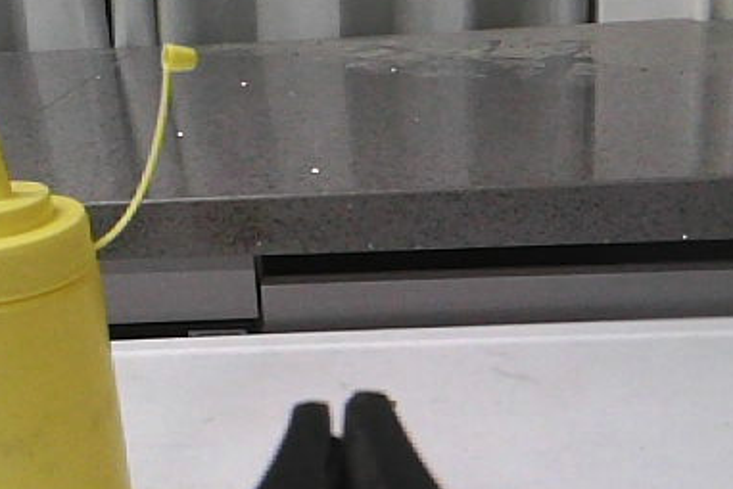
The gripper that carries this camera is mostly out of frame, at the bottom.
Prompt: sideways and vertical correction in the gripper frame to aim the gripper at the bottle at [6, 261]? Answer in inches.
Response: 4.7 inches left and 2.4 inches down

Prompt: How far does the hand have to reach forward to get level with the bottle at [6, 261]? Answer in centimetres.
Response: 20.0 centimetres

